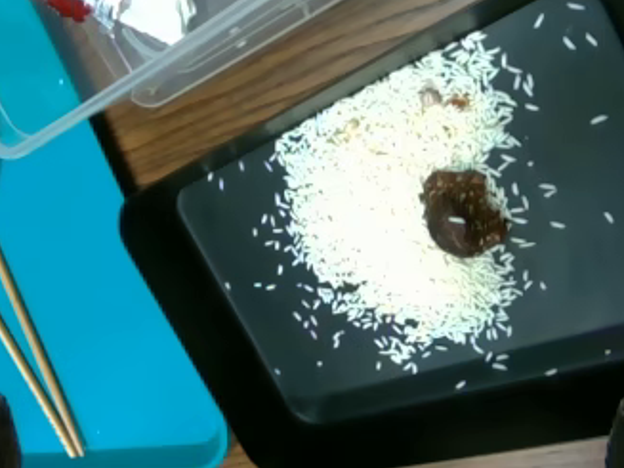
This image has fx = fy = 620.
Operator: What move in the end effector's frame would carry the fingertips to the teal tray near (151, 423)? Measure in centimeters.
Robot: left 11.7, down 26.3 and forward 27.1
